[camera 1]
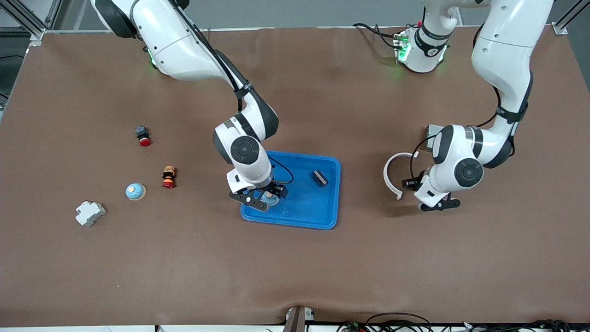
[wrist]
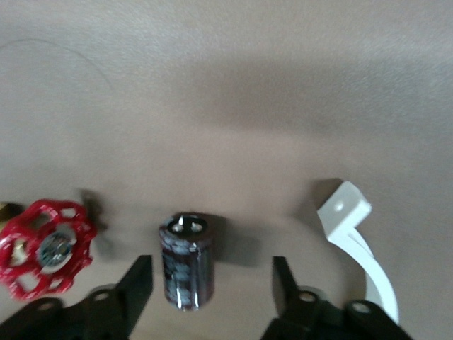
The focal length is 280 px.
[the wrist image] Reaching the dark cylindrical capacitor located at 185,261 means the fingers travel 0.010 m left, 0.022 m up and 0.030 m back.
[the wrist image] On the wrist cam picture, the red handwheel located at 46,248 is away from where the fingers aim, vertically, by 0.028 m up.
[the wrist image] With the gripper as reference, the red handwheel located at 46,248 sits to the left.
